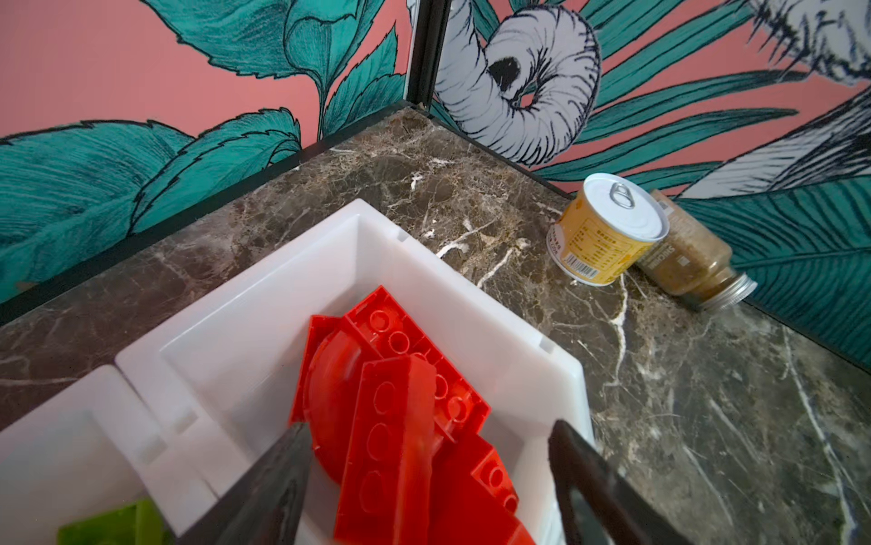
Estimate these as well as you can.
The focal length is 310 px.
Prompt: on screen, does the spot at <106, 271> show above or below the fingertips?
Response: above

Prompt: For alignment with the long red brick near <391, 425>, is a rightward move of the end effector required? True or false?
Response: false

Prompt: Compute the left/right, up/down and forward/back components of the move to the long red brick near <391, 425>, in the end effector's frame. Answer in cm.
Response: left 1.5cm, down 2.4cm and forward 2.2cm

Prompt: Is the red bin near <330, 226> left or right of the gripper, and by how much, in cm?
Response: left 5.0cm

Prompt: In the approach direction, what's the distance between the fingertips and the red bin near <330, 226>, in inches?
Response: around 3.4in

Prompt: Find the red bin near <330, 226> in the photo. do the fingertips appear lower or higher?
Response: lower

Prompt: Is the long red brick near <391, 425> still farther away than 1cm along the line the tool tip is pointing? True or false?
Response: true

